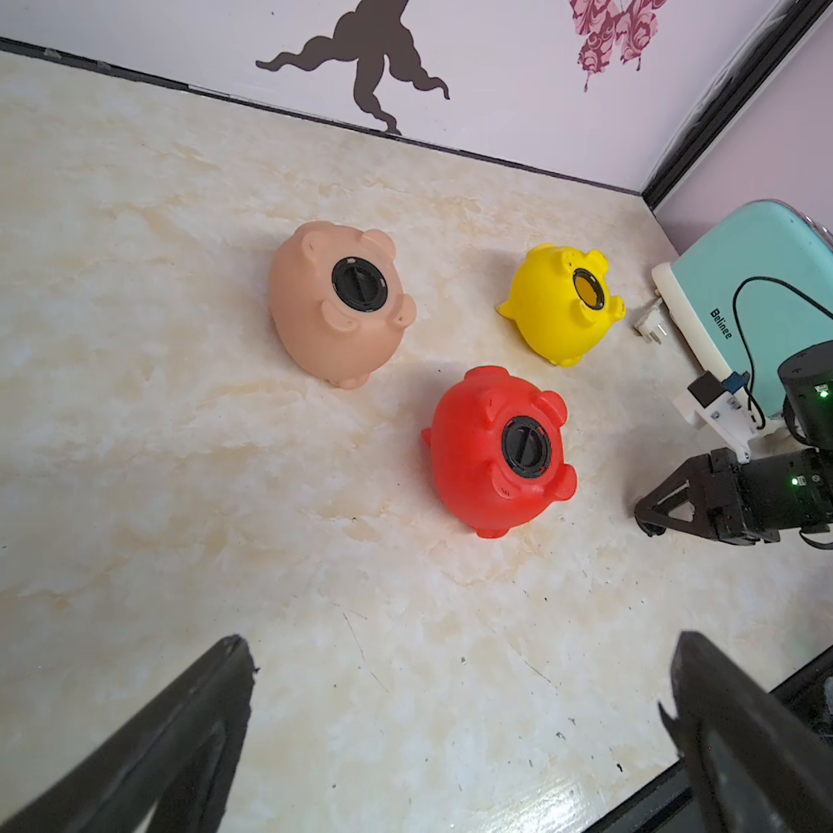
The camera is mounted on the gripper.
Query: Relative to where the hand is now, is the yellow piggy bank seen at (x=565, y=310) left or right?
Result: right
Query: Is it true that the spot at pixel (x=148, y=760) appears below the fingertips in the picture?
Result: Yes
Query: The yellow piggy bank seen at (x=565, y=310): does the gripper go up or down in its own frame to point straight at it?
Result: Down
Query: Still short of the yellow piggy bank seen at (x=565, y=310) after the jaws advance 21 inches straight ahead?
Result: No
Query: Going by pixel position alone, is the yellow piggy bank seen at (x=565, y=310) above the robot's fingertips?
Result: Yes
